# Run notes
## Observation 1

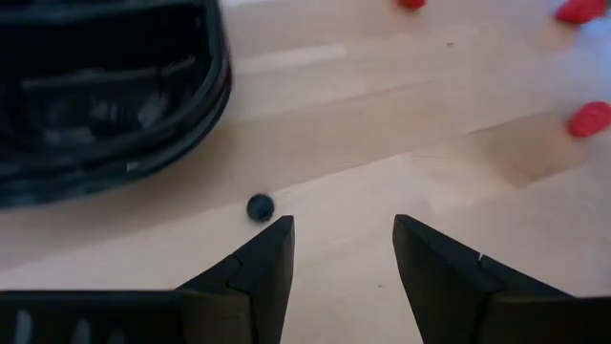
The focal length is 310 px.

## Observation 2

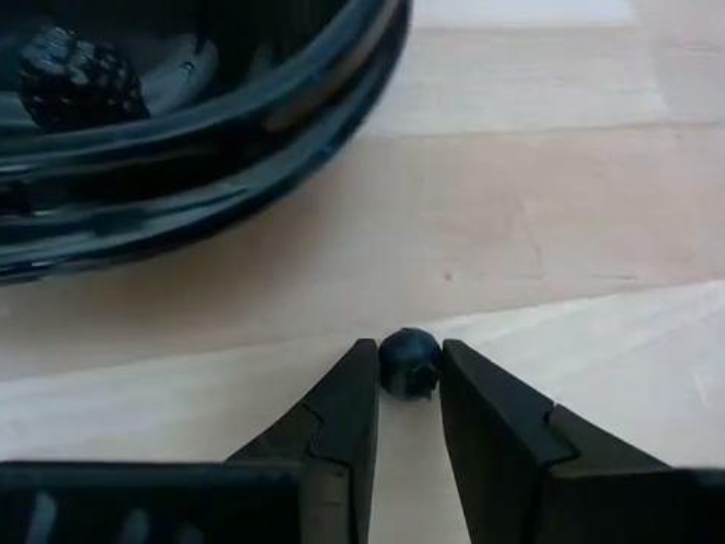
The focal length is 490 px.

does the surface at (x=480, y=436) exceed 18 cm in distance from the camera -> No.
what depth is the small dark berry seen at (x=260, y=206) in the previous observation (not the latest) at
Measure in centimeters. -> 16.9 cm.
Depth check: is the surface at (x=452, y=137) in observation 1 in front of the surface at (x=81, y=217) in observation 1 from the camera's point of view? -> No.
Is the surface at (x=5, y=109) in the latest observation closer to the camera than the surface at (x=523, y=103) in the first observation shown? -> Yes.
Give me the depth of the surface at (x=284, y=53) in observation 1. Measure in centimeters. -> 21.5 cm.
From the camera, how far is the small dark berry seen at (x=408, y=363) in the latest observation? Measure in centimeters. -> 10.0 cm.
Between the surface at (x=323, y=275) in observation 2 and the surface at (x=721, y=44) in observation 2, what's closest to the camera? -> The surface at (x=323, y=275) in observation 2.
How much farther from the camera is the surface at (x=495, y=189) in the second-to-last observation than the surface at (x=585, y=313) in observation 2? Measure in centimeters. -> 8.7 cm.
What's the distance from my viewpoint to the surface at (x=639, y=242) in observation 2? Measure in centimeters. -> 13.0 cm.
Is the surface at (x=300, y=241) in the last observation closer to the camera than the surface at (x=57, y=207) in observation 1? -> Yes.
